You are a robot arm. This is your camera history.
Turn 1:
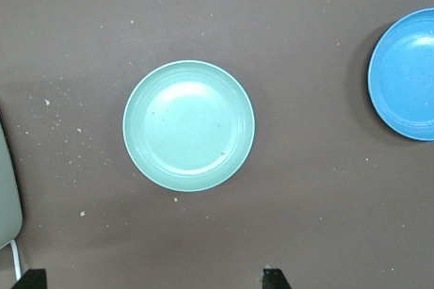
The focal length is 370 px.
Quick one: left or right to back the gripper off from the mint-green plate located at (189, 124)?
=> Left
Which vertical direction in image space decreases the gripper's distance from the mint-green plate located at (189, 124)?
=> Up
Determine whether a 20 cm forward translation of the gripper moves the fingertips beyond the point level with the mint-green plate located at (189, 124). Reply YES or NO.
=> NO
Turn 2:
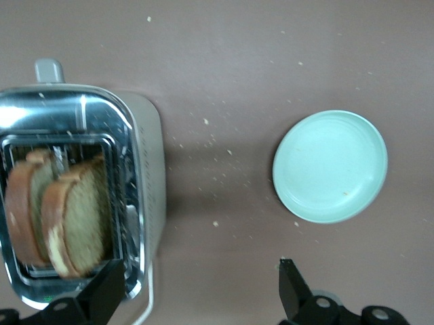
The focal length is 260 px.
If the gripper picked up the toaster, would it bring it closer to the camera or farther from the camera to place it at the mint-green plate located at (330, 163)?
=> Farther
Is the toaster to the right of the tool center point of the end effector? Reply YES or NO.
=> NO
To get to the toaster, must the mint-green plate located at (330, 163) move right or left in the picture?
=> Left
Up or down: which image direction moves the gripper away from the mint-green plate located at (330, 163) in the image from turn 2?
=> Down
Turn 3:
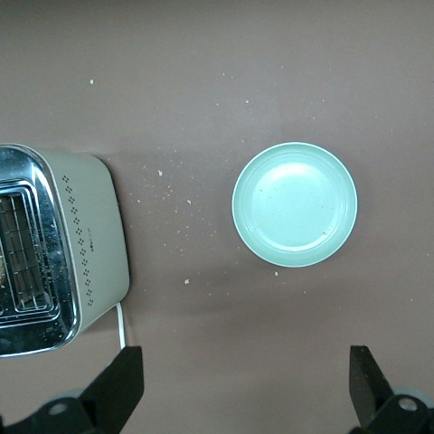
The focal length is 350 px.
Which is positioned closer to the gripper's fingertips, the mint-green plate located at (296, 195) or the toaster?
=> The toaster
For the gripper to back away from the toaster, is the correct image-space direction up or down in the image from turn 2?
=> Down
